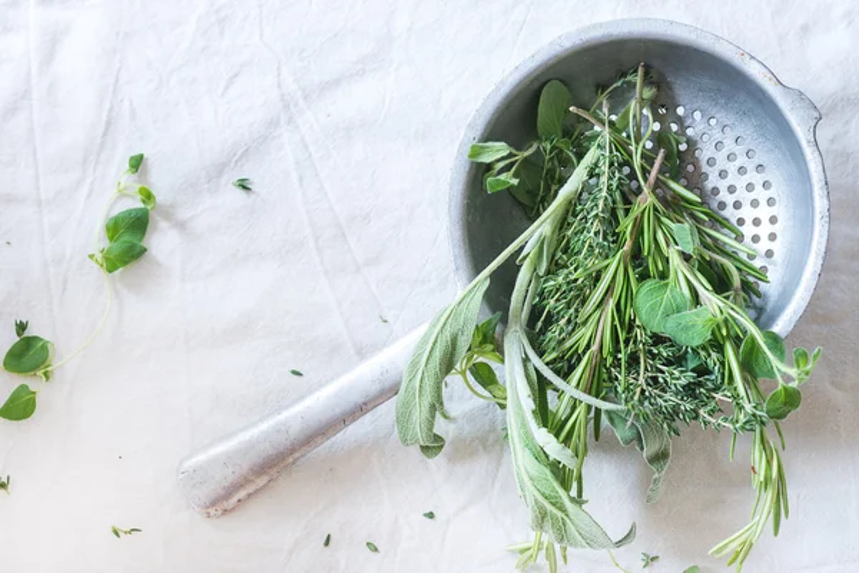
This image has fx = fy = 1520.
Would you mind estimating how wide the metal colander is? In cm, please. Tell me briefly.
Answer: The estimated width of the metal colander is 17.0 centimeters.
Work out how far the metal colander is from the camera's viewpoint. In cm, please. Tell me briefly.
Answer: The metal colander lies at roughly 75.2 centimeters from the camera.
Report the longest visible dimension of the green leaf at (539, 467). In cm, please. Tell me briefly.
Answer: The length of the green leaf at (539, 467) is about 9.7 centimeters.
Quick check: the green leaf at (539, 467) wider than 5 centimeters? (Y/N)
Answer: N
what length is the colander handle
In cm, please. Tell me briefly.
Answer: The length of the colander handle is about 14.8 centimeters.
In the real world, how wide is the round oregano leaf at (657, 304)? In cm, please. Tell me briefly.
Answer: The span of the round oregano leaf at (657, 304) from edge to edge is 2.2 centimeters.
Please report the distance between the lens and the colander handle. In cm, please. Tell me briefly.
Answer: The colander handle appears at a camera distance of 76.3 centimeters.
